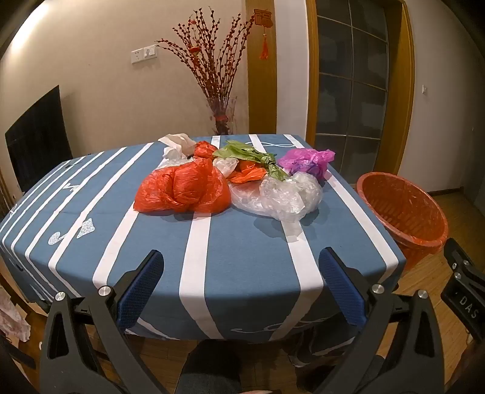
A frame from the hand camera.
Could you tell me the width of the red plastic bag at pixel x=196, y=186? Answer in a sentence. The red plastic bag at pixel x=196, y=186 has a width of 73 millimeters.
Can you tell me whether the green plastic bag at pixel x=236, y=149 or the red plastic bag at pixel x=196, y=186 is closer to the camera? Answer in a sentence. Of the green plastic bag at pixel x=236, y=149 and the red plastic bag at pixel x=196, y=186, the one in front from the camera's view is the red plastic bag.
How far is the green plastic bag at pixel x=236, y=149 away from the red plastic bag at pixel x=196, y=186? Answer in a sentence. Going straight from the green plastic bag at pixel x=236, y=149 to the red plastic bag at pixel x=196, y=186 covers 136 millimeters.
